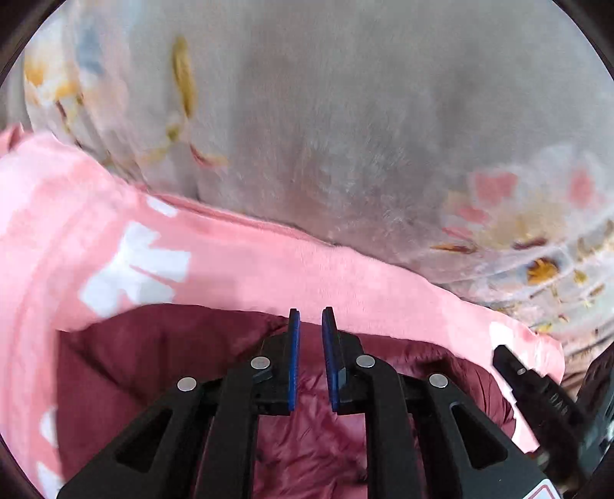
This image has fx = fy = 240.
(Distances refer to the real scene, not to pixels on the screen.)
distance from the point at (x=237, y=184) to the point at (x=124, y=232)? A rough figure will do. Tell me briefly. Around 0.13 m, point to point.
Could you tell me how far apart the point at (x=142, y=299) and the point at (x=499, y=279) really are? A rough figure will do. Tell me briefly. Looks like 0.43 m.
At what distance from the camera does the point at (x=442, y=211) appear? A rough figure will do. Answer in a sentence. The point at (x=442, y=211) sits about 0.17 m away.
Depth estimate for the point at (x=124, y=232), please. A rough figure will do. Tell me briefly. 0.19 m or so.
